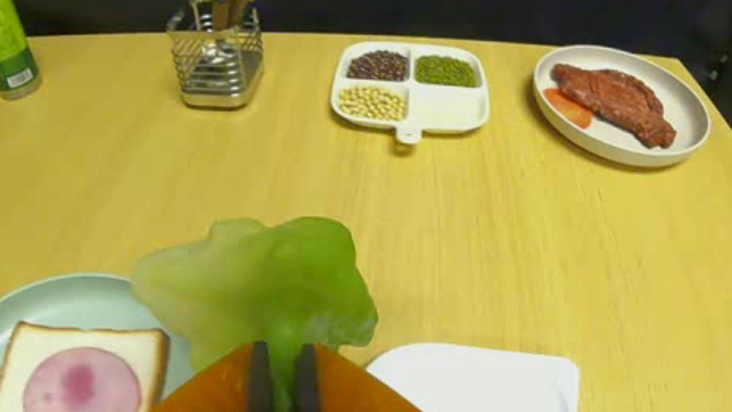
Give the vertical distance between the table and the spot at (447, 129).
It's 17 millimetres up.
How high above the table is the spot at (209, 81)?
Its height is 36 millimetres.
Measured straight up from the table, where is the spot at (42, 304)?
Its height is 18 millimetres.
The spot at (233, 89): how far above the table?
It's 26 millimetres up.
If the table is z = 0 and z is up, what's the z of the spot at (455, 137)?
Its height is 0 millimetres.
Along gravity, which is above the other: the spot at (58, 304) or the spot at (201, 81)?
The spot at (201, 81) is higher.
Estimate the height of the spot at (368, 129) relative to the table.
Its height is 0 millimetres.
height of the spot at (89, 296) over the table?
Its height is 17 millimetres.
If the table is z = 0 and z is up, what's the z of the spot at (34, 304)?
It's 20 millimetres up.
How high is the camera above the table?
The camera is at 311 millimetres.
